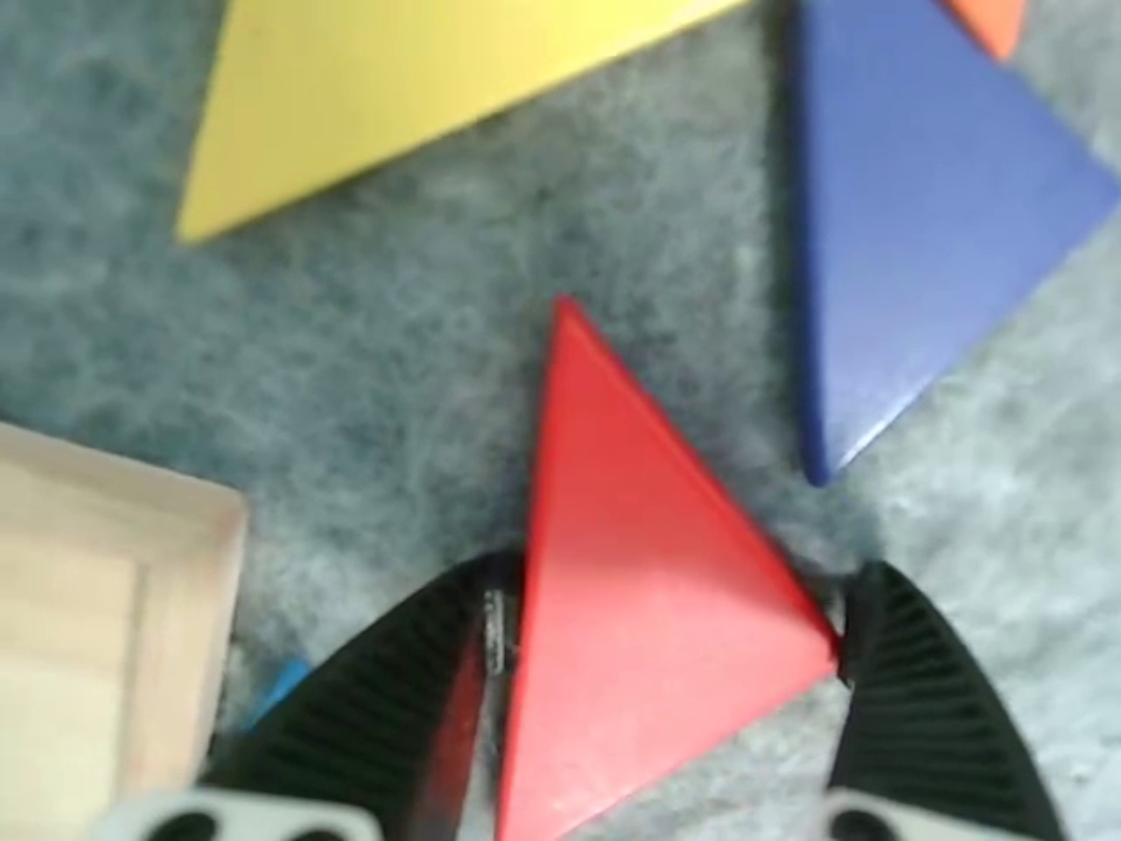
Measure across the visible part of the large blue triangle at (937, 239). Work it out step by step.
Real size ~ 3.2 cm
Opposite edges: (793, 243), (1087, 236)
Apparent size = sqrt((1087 - 793)**2 + (243 - 236)**2) = 294 px
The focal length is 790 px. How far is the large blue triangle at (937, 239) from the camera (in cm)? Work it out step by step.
Distance = focal length * real size / apparent size = 790 * 3.2 / 294 = 8.6 cm
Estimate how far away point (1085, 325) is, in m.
0.10
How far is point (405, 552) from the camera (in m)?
0.12
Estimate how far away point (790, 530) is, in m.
0.11
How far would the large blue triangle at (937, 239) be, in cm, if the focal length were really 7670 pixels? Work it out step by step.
Distance = focal length * real size / apparent size = 7670 * 3.2 / 294 = 83.5 cm
